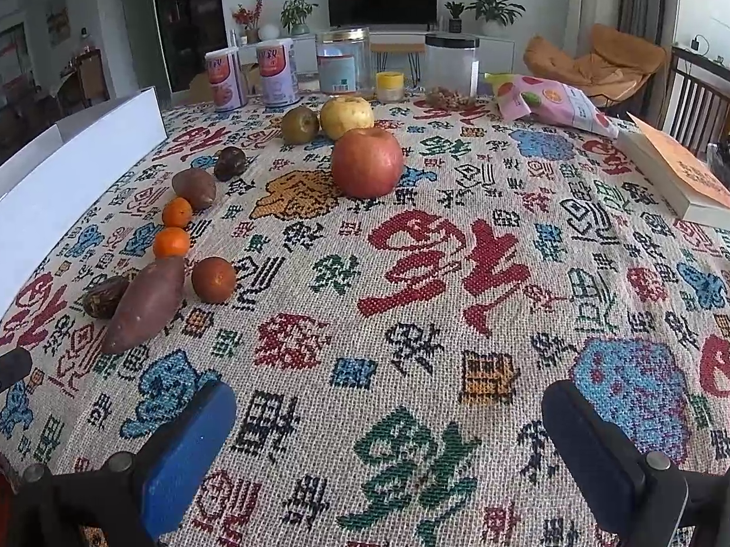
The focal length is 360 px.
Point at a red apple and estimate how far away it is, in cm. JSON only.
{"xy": [366, 156], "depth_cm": 28.6}
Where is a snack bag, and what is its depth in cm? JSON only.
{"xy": [556, 103], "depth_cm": 43.3}
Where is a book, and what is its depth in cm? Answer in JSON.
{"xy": [683, 185], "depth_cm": 29.3}
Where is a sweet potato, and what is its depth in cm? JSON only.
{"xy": [150, 302], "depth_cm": 19.5}
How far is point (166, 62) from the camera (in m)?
2.55
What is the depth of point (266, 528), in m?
0.13
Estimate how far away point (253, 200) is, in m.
0.32
